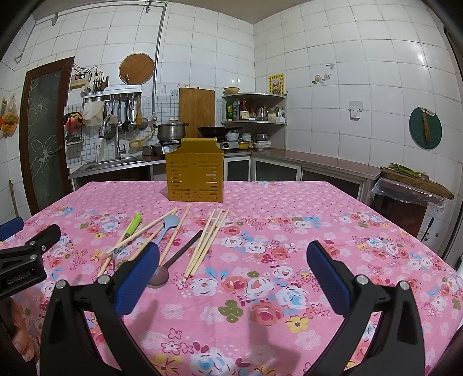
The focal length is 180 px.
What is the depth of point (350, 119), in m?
1.266
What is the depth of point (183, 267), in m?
0.232
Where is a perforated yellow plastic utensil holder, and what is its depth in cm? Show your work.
Pixel: (195, 166)
Edges: (166, 169), (223, 170)
Size in the image = √((223 − 166)² + (170 − 169)²) = 57 px
True size ≈ 15.0 cm
Distance = focal length × true size ÷ size in the image = 180 × 15.0 ÷ 57 = 47.4 cm
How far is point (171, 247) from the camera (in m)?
0.275
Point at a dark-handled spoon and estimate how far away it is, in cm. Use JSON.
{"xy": [159, 278], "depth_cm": 19.5}
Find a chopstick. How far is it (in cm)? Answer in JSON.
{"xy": [172, 238], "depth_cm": 29.2}
